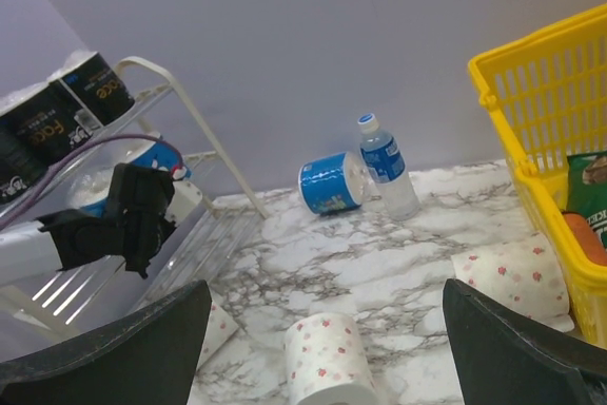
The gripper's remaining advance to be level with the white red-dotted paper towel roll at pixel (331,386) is 0.093m.
